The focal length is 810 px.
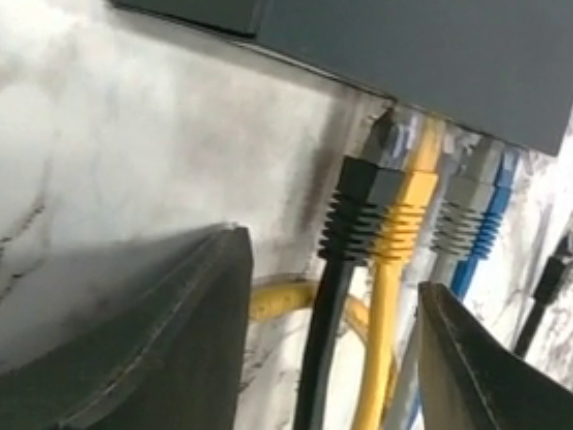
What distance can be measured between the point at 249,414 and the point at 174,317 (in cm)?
6.9

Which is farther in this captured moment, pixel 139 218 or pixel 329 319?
pixel 329 319

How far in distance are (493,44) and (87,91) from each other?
0.286 feet

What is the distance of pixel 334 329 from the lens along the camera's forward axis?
0.169 m

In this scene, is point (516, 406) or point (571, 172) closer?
point (516, 406)

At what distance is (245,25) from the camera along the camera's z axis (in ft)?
0.326

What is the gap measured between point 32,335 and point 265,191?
0.055m

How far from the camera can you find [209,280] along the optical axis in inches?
5.27

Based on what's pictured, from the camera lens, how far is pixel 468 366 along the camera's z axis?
3.87 inches

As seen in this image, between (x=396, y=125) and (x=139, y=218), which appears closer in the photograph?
(x=139, y=218)

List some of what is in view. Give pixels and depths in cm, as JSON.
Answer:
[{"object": "blue plug", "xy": [491, 222], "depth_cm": 22.8}, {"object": "loose black plug", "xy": [569, 236], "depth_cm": 37.0}, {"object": "yellow plug", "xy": [412, 178], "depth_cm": 17.2}]

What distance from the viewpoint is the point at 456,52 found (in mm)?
149

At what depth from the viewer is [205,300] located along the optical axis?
5.05 inches

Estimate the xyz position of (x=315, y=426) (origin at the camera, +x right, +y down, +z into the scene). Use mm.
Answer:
(6, 43, 167)

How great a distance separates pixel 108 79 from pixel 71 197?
0.018 m

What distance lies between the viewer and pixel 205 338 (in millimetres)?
120

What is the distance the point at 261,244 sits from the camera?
163 millimetres

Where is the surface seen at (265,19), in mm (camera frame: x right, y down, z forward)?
(-2, -24, 100)
